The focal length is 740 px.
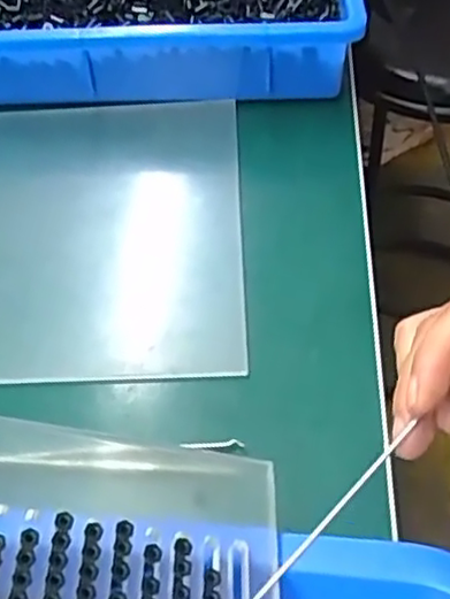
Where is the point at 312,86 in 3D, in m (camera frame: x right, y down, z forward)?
(0.060, -0.148, 0.508)

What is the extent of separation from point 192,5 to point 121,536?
385 millimetres

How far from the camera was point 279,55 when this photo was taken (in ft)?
1.588

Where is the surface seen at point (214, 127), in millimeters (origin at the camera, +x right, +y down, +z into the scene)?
(-7, -120, 505)

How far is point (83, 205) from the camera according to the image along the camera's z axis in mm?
457

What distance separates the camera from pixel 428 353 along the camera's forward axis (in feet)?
0.849

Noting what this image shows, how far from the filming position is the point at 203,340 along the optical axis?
1.252 feet

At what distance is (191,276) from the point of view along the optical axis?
0.411 metres

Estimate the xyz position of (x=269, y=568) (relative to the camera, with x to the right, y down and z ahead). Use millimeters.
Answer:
(16, 97, 278)

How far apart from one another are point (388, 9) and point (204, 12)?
289 millimetres

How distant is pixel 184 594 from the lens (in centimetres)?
25.5

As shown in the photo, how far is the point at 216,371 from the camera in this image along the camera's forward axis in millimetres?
369

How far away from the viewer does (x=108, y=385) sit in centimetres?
37.2

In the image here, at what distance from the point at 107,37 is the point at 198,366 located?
0.769 ft

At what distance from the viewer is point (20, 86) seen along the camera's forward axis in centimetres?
51.5
